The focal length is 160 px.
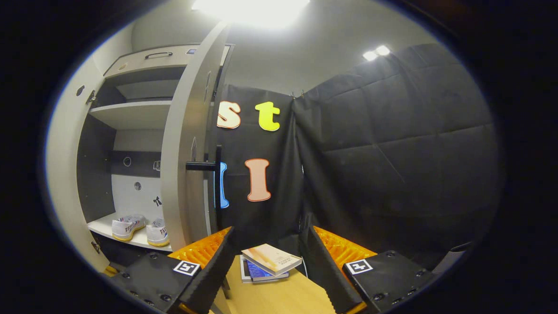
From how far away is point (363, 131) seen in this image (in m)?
0.631

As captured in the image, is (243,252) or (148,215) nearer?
(148,215)

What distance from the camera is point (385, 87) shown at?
0.502 meters

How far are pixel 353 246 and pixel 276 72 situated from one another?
1.444m

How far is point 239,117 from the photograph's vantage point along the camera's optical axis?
1001mm

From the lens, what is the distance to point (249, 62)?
1.063 m

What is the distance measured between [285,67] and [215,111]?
3.960 ft

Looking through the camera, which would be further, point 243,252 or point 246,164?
point 246,164

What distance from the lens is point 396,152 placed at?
480 mm

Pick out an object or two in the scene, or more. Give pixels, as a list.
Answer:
- dark bar handle (205,166)

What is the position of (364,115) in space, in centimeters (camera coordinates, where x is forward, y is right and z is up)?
(62.3, 41.4, 23.2)

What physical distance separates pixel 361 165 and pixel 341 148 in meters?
0.159

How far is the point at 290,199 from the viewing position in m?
1.034

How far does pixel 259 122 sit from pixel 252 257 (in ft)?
3.185

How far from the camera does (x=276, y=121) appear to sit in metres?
1.140

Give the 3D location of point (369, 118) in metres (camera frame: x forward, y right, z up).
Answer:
(0.599, 0.425, 0.209)

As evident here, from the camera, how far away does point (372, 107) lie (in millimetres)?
582

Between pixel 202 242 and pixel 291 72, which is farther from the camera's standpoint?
pixel 291 72
